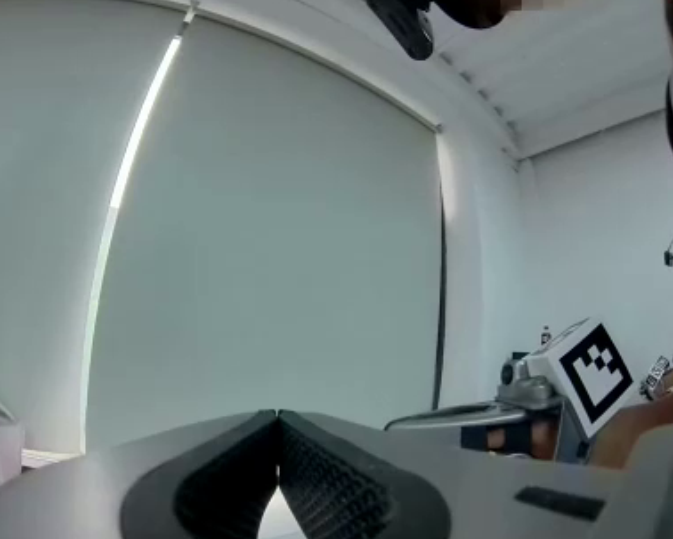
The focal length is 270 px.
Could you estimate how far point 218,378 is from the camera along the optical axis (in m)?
0.831

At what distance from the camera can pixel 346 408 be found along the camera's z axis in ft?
3.722

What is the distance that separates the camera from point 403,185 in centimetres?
155.3

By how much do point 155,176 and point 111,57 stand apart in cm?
64.8

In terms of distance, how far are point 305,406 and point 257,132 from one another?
1166 millimetres

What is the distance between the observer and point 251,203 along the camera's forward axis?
993 mm

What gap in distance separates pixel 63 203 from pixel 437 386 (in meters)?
2.005

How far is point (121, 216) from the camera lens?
707mm

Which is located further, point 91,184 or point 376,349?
point 376,349

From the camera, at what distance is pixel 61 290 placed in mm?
589

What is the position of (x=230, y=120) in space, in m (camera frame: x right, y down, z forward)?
(-0.416, -0.634, 0.982)

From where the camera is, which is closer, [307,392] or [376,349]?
[307,392]

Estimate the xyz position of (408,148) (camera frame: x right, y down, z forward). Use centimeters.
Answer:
(47.1, -75.5, 165.0)

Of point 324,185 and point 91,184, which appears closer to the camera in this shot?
point 91,184

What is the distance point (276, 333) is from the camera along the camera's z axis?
3.233ft

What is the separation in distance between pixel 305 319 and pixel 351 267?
1.088 feet

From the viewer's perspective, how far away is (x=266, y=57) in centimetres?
113.2

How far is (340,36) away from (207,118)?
0.934 m

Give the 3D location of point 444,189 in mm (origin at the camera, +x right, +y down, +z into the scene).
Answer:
(737, -535, 1799)

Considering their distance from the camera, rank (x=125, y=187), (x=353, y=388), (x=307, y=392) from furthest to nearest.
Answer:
(x=353, y=388), (x=307, y=392), (x=125, y=187)

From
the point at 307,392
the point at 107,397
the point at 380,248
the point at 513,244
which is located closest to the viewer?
the point at 107,397

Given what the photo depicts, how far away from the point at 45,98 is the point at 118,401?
1185 millimetres

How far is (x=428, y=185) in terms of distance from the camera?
171.0 centimetres
